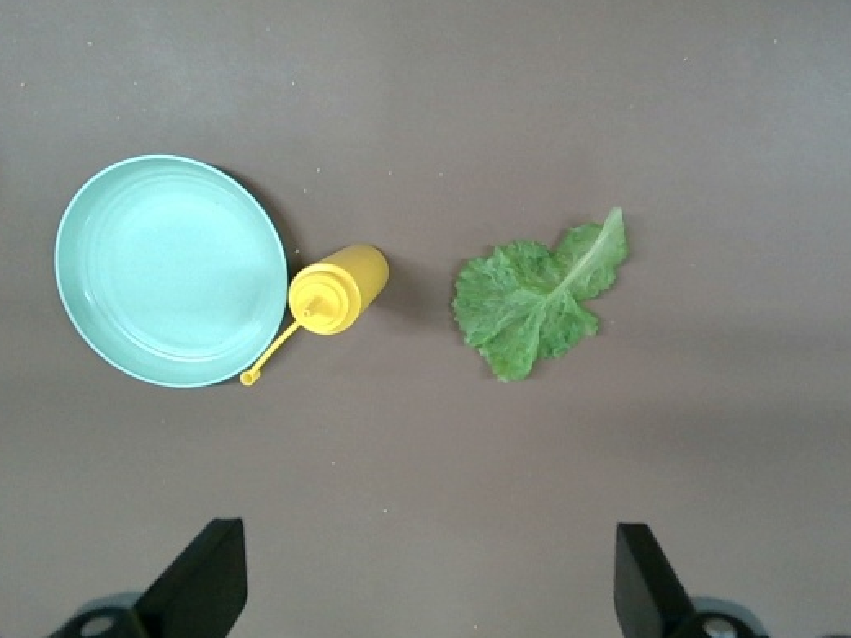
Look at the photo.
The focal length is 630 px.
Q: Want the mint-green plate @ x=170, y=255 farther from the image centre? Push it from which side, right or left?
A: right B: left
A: A
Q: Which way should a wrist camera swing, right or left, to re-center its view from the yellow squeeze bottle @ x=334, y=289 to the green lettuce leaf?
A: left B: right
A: B
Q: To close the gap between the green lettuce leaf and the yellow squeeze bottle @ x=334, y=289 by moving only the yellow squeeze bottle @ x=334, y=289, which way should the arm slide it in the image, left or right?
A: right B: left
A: A
